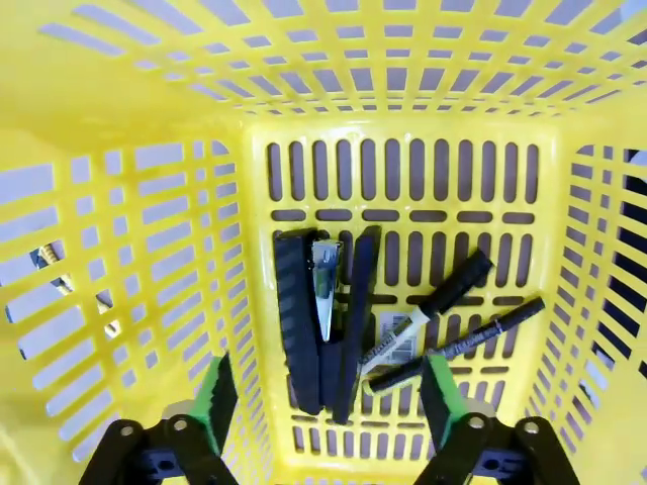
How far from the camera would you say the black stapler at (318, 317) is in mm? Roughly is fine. About 208mm
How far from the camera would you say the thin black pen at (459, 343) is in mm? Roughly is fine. About 219mm
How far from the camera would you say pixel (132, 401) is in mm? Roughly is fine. About 129mm
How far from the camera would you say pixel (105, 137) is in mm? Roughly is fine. About 111mm
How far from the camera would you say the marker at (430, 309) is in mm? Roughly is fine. About 215mm
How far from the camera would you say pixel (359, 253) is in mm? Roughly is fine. About 196mm
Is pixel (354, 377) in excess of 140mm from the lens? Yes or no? Yes
